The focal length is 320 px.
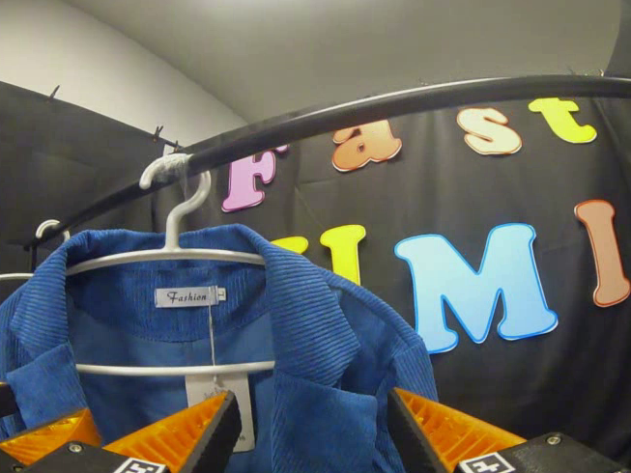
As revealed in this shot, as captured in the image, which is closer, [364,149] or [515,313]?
[515,313]

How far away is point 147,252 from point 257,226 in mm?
742

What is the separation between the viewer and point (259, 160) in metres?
1.040

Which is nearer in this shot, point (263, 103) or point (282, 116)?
point (282, 116)

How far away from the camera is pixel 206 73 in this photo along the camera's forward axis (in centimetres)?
205.6

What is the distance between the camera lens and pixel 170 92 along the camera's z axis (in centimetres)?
199.1

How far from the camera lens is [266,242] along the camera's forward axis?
21.1 cm

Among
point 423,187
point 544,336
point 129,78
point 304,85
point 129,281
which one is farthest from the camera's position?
point 304,85

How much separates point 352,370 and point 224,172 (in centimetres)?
102.5

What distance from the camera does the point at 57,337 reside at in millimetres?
135

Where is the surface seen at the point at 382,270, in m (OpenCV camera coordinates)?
(0.157, 0.090, 0.710)

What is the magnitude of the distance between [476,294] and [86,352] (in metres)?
0.666

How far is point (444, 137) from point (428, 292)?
51.3 cm

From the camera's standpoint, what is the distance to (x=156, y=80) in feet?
6.104

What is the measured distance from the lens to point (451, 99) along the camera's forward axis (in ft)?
0.479

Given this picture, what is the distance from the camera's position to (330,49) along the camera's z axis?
1870 mm

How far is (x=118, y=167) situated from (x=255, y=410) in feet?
4.105

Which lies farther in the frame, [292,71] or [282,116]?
[292,71]

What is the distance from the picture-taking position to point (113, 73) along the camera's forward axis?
1.533 meters

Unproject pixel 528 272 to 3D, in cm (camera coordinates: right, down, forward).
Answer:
(46.3, 8.2, 55.6)

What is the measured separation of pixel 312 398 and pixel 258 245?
122 mm

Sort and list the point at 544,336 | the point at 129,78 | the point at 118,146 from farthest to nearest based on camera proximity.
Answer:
the point at 129,78 → the point at 118,146 → the point at 544,336

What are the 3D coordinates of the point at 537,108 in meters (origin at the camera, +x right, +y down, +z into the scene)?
(0.699, -0.474, 0.713)
